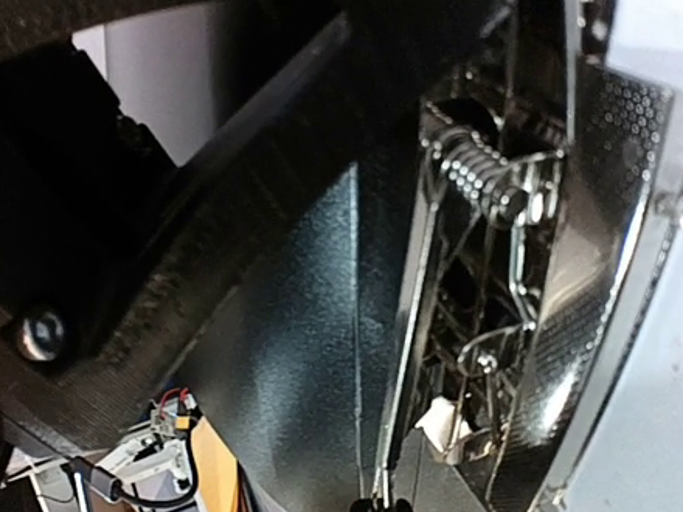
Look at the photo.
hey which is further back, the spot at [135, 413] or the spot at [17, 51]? The spot at [135, 413]
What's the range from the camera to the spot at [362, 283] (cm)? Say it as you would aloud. Nine centimetres
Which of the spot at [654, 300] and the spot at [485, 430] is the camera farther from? The spot at [485, 430]
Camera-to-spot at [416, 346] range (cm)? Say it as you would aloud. Nine centimetres
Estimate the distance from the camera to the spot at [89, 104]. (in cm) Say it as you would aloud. Eight centimetres
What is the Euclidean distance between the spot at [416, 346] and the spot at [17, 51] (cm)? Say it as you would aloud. Seven centimetres
